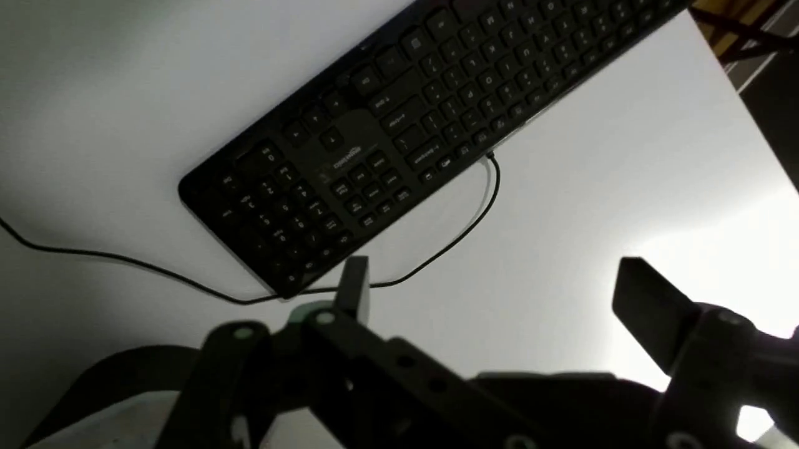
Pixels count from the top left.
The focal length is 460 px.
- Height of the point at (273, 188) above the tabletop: 1.7 cm
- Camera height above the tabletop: 37.3 cm
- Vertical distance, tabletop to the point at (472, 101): 1.9 cm
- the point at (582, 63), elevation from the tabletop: 1.8 cm
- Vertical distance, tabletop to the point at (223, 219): 1.6 cm
